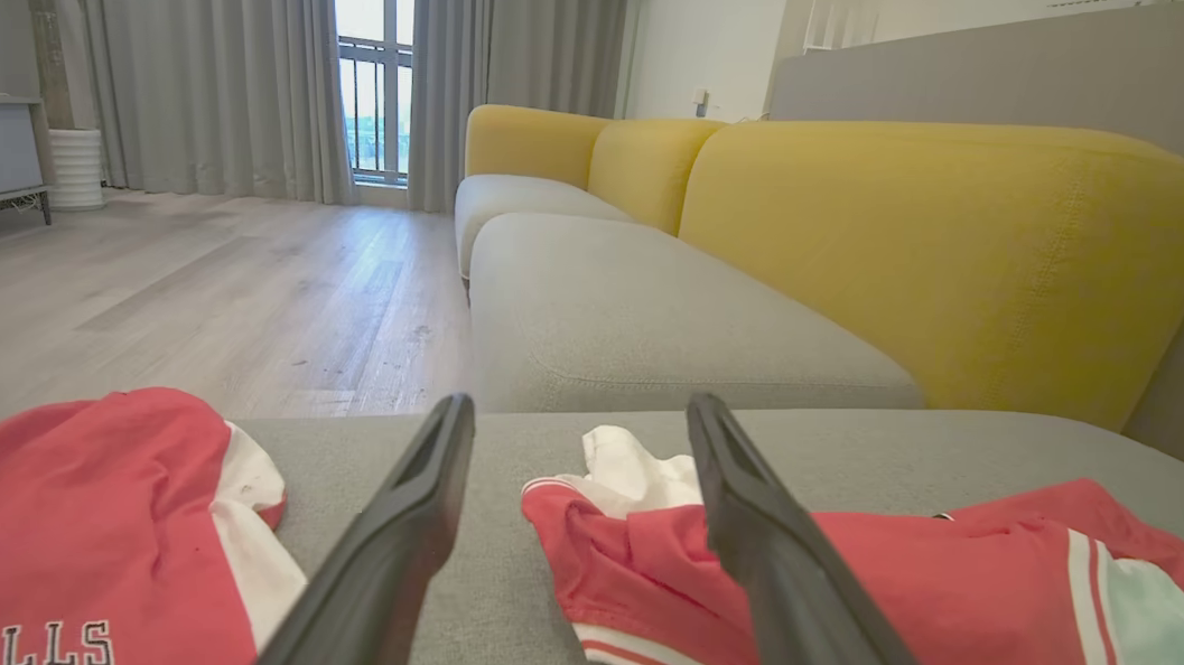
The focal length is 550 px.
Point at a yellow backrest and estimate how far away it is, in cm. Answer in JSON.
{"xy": [997, 245], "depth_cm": 68.7}
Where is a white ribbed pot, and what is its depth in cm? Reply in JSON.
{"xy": [76, 195], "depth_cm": 239.4}
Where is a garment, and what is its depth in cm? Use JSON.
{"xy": [1047, 601], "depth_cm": 22.7}
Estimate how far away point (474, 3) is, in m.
3.092
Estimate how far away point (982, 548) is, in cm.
25.8
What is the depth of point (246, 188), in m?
3.213
